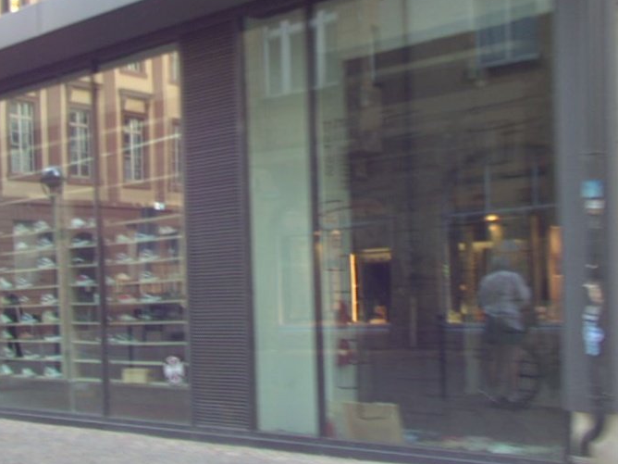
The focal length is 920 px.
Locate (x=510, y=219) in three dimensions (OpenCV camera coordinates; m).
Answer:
(2.45, -0.13, 11.95)

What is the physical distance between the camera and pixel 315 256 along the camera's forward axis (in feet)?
25.2

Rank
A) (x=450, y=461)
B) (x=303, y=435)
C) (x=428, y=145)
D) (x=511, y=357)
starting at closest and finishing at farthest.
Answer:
(x=450, y=461) < (x=303, y=435) < (x=511, y=357) < (x=428, y=145)

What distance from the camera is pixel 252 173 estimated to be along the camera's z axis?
826 cm

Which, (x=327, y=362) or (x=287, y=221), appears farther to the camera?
(x=287, y=221)

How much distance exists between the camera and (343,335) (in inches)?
319

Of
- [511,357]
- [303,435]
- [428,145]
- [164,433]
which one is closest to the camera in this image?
[303,435]

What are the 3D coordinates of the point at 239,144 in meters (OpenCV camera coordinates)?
(-0.63, -0.73, 8.17)

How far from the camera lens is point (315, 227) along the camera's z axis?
7724mm

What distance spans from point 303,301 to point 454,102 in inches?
200

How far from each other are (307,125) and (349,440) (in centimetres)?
265

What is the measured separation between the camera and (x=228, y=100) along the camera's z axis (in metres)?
8.29

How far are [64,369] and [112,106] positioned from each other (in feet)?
12.7

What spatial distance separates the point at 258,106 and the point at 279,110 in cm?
20

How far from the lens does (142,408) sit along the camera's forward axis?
35.4 feet

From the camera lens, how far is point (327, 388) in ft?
24.9

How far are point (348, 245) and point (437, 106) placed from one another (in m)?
4.83

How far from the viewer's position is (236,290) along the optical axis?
815 centimetres

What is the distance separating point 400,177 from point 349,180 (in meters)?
10.5

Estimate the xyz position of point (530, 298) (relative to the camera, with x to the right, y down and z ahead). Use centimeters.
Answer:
(266, 81, 1173)

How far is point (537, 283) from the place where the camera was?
1184cm

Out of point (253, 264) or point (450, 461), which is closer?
point (450, 461)

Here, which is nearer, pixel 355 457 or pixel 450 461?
pixel 450 461
